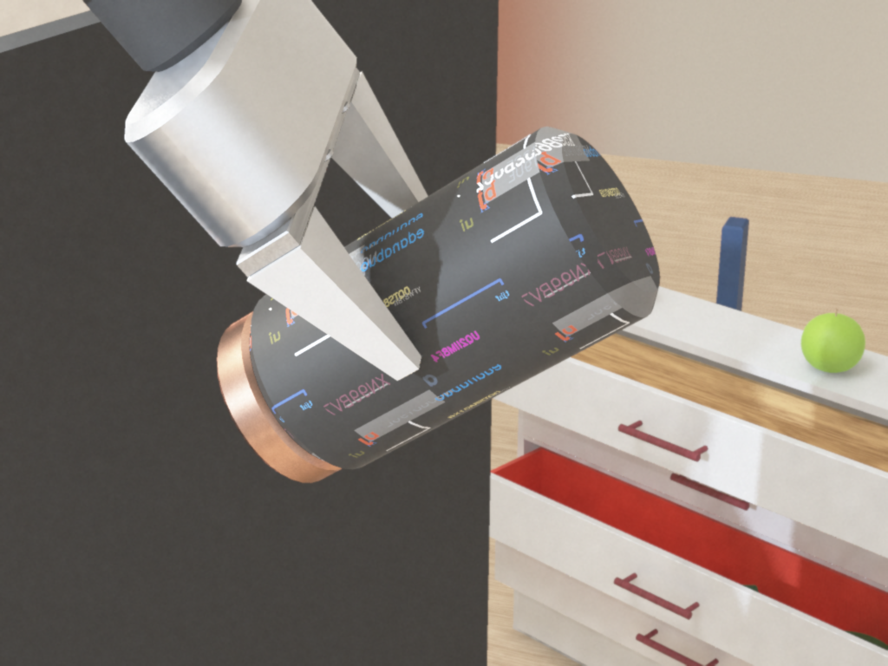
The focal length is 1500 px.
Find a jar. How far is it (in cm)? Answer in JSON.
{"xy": [460, 300], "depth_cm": 47.2}
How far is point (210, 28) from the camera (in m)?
0.446
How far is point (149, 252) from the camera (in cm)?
72.3
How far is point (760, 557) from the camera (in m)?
2.117
